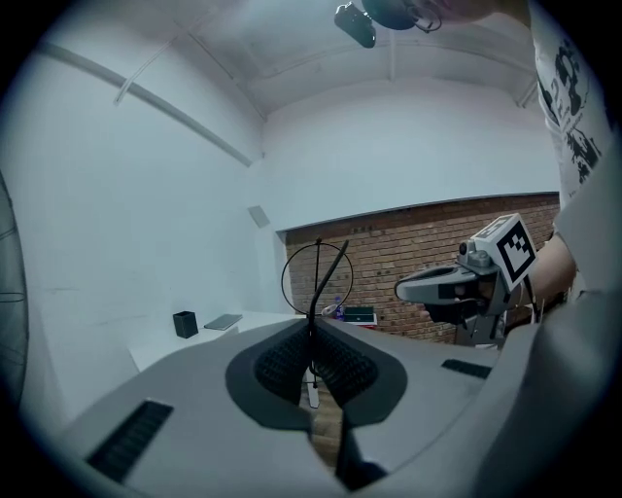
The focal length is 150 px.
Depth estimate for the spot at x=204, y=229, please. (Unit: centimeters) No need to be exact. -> 91 cm
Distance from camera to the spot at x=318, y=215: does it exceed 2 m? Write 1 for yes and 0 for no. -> 0
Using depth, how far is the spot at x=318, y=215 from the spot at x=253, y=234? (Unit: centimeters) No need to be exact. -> 68 cm
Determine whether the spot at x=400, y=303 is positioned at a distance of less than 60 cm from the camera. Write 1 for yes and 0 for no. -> 0
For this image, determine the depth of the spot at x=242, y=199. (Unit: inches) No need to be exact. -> 52 in
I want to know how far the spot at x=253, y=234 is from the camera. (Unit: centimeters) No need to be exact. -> 141 cm
